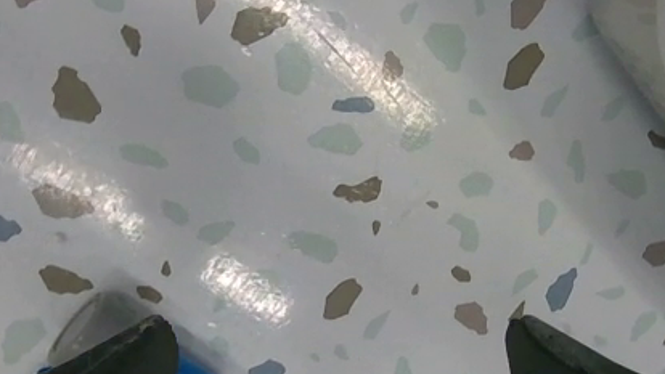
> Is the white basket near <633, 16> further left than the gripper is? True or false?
False.
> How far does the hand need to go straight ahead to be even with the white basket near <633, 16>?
Roughly 11.1 centimeters ahead of the tips.
